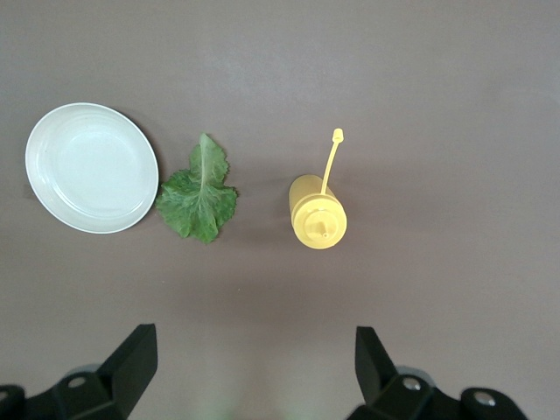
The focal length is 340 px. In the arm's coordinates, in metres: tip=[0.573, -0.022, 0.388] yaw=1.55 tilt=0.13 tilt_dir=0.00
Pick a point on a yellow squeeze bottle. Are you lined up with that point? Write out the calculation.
Yellow squeeze bottle: pixel (318, 213)
Where the gripper would land: (272, 190)
Offset right in the picture ≈ 0.054 m
Offset up in the picture ≈ 0.002 m
Picture right, in the arm's axes = (cos(yaw), sin(yaw)) = (cos(1.55), sin(1.55)) = (0.021, 1.000)
Picture up, in the arm's axes = (-sin(yaw), cos(yaw)) = (-1.000, 0.021)
Move = offset right * picture right + offset up * picture up = 0.054 * (0.021, 1.000) + 0.002 * (-1.000, 0.021) = (-0.001, 0.054) m
Goal = tip + move = (0.573, -0.022) + (-0.001, 0.054) = (0.572, 0.032) m
Length of the move = sqrt((-0.001)^2 + 0.054^2) = 0.054 m
Lined up (within 0.02 m)? 0.054 >= 0.02, so no
